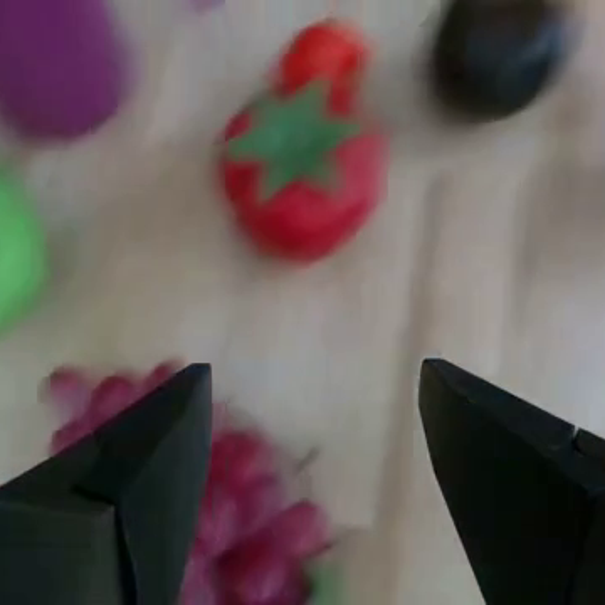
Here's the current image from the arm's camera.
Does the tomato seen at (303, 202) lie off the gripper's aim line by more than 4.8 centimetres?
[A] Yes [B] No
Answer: B
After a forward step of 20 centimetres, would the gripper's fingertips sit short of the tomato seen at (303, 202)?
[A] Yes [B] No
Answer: B
